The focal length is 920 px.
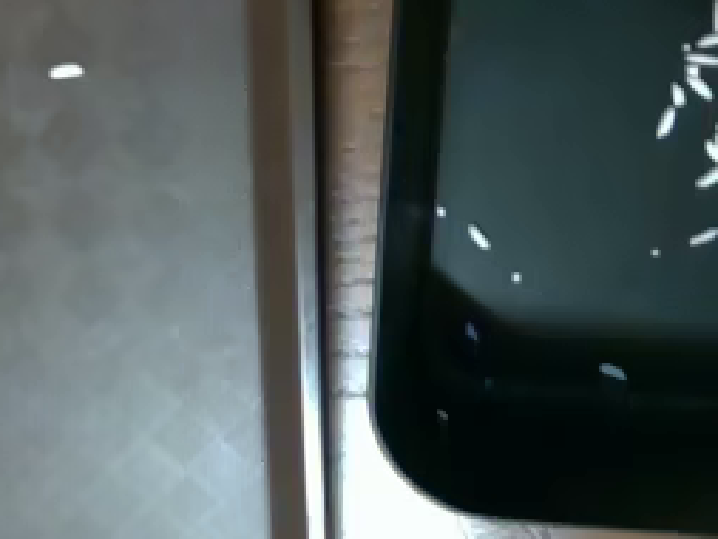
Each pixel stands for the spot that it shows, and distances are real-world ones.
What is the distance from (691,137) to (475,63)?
0.046 meters

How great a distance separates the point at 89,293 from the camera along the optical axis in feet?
0.679

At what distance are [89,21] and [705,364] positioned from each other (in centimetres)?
14.9

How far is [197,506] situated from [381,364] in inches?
3.10

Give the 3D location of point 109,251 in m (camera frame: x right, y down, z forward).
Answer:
(-0.055, -0.004, 0.204)

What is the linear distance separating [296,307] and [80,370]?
5.4cm

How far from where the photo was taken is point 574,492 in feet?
0.584

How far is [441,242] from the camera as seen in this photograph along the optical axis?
198mm

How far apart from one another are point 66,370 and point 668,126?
5.61 inches

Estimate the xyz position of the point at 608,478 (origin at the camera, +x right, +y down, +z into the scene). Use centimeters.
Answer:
(5.0, 4.2, 18.2)

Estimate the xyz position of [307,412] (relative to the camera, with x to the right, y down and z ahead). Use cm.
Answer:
(-1.1, 3.1, 19.7)

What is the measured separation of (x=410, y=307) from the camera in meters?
0.195

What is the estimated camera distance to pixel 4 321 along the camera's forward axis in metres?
0.210

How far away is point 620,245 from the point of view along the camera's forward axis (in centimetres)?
19.6

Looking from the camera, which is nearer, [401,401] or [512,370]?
[401,401]

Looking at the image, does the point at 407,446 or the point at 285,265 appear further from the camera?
the point at 285,265

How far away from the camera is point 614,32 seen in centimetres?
18.3

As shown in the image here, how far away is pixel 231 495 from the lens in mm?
220

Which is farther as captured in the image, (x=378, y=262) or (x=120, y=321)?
(x=120, y=321)

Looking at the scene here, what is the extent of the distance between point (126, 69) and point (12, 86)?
25 mm

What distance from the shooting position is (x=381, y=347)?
0.170 metres
